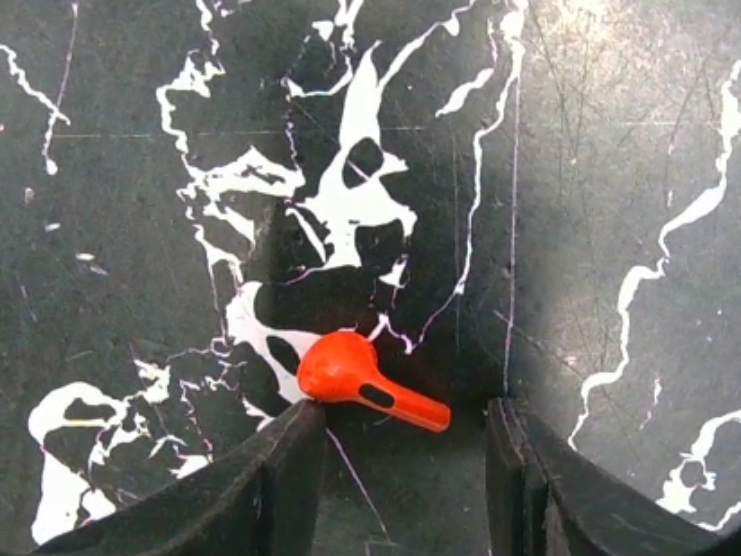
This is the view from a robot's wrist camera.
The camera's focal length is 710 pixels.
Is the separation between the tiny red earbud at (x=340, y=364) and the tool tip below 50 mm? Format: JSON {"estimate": true}
